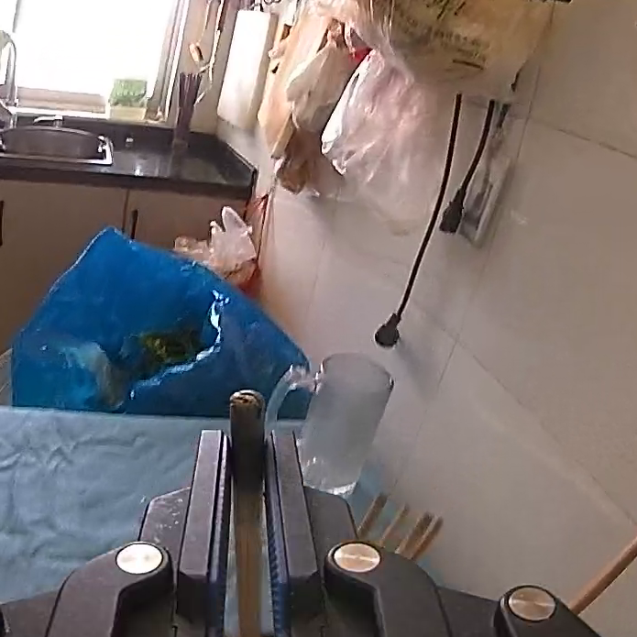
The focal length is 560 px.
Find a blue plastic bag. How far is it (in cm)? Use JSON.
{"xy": [93, 347], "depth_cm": 87.3}
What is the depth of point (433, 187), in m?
0.731
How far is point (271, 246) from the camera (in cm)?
138.0
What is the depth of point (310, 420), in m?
0.597
